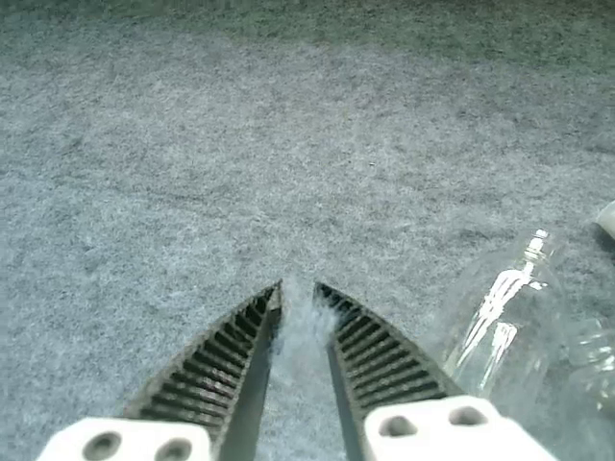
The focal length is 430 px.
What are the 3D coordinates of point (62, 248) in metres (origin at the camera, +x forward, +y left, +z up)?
(0.223, 0.125, -0.010)

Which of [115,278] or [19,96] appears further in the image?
[19,96]

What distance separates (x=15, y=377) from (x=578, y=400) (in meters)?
0.234

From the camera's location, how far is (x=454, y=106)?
251mm

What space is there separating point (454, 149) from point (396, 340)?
0.162 m

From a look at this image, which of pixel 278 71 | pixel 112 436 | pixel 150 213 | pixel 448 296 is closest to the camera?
pixel 112 436

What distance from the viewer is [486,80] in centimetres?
25.9

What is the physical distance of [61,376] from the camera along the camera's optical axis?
0.190 metres

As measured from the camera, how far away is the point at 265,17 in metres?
0.306

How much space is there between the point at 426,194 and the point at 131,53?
221 mm

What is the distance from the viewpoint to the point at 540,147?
23.1cm

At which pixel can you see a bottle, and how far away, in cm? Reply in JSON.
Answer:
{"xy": [500, 318], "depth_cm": 18.8}

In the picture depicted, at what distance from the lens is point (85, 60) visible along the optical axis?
0.298m

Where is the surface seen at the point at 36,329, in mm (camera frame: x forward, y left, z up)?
(201, 125, -47)

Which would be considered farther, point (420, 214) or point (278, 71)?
point (278, 71)

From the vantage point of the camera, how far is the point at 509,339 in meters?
0.183

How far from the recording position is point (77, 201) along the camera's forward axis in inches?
9.35

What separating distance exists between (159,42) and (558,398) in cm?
30.9
